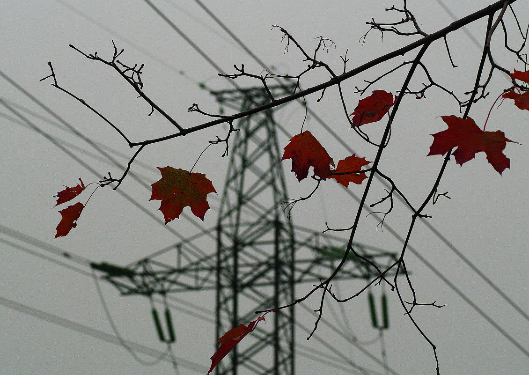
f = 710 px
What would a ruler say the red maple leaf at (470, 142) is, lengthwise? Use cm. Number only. 12.0
